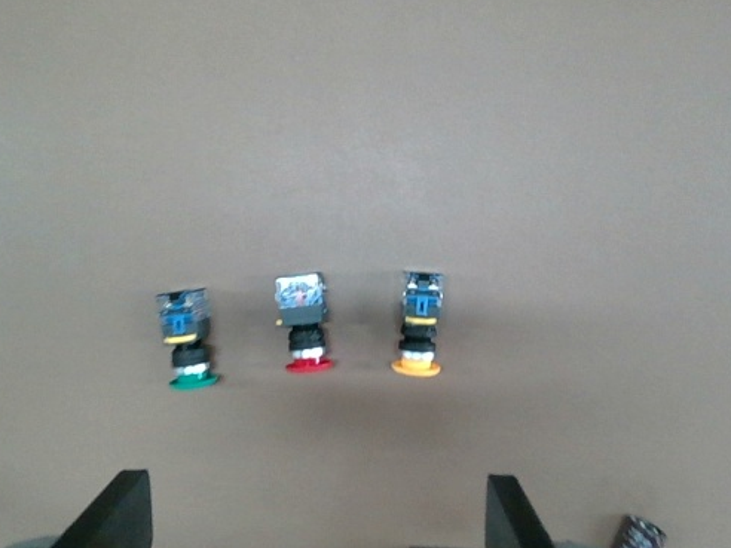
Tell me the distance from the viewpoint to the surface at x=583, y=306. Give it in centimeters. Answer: 46.9 cm
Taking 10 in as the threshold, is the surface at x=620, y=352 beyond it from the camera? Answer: Yes
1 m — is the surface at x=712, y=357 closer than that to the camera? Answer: Yes
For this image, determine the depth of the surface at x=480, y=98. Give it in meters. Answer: 0.460 m
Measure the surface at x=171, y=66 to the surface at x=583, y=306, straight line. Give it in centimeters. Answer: 38.8 cm
